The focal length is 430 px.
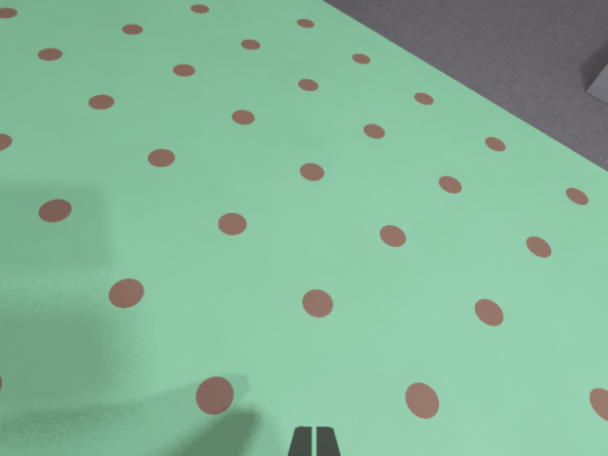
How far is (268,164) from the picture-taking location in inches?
8.42

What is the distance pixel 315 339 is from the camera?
0.162 m

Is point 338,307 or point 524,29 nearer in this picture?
point 338,307

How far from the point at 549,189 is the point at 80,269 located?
0.231 m

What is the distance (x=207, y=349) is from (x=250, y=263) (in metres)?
0.039

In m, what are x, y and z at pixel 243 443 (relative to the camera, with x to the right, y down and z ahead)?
(-0.019, 0.068, 0.137)

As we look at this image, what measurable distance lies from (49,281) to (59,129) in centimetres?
8.5

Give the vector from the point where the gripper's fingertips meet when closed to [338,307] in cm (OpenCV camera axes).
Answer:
(1.1, -1.8, 6.8)

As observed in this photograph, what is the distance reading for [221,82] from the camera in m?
0.248

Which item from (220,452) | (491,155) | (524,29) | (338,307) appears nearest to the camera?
(220,452)

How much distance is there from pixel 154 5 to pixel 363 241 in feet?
0.721

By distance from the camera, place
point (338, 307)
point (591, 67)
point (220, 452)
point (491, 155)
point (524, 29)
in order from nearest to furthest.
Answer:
point (220, 452), point (338, 307), point (491, 155), point (591, 67), point (524, 29)

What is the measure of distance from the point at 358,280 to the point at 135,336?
3.47 inches

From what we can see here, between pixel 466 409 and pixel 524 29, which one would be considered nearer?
pixel 466 409

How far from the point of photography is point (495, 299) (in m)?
0.185

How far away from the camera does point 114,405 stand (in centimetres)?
13.8

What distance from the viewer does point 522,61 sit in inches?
64.27

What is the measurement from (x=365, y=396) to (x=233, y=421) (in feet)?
0.150

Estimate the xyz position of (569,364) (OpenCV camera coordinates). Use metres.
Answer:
(0.105, 0.054, 0.172)

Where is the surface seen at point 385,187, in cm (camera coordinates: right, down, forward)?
(4.0, -2.0, 21.6)

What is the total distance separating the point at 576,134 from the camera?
1391 mm

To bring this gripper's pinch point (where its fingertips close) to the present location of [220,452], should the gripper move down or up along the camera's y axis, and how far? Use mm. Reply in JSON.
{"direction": "down", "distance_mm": 21}

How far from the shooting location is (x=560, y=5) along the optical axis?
2.016 meters

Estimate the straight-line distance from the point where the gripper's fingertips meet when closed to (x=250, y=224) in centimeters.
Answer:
10.3

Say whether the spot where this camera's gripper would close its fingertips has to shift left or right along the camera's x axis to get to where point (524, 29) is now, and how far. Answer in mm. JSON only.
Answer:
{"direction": "right", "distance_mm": 912}

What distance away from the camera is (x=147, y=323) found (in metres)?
0.156
